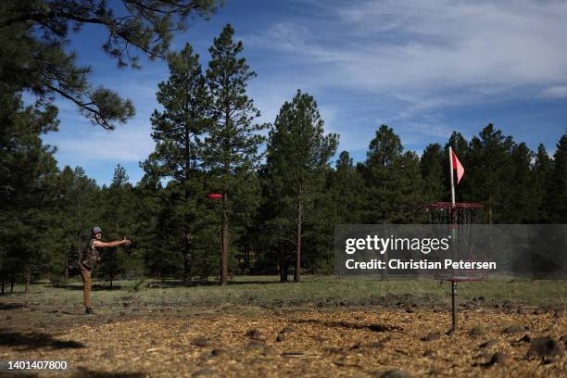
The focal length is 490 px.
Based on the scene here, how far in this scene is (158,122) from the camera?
1175 inches

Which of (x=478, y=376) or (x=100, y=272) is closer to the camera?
(x=478, y=376)

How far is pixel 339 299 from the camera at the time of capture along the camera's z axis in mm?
15922

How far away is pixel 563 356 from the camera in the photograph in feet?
19.8

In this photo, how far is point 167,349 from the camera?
7441 millimetres

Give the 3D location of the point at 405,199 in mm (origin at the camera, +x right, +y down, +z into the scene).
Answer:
(8437, 738, 34219)

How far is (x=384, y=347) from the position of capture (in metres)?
7.35

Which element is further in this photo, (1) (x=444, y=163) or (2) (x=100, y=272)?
(1) (x=444, y=163)

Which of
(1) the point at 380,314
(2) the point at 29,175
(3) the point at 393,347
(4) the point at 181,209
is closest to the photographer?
(3) the point at 393,347

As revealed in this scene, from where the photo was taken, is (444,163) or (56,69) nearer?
(56,69)

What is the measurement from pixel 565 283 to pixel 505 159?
22574 mm

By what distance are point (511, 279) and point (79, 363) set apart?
2743cm

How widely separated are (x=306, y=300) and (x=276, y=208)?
18637 mm

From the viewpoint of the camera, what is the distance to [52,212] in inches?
1030

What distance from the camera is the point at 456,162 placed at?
7.82m

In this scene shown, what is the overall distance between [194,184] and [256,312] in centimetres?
1723

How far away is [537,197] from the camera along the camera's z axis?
4516cm

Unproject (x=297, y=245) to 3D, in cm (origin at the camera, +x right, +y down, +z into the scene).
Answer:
(95, 371, 3269)

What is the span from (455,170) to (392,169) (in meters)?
26.8

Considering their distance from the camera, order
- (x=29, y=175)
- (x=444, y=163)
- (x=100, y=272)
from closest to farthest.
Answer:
(x=29, y=175) < (x=100, y=272) < (x=444, y=163)

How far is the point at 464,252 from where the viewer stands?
8.03 metres

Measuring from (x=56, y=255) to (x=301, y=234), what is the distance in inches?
643

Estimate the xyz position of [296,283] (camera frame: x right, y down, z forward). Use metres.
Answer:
(0.80, 5.69, 29.59)
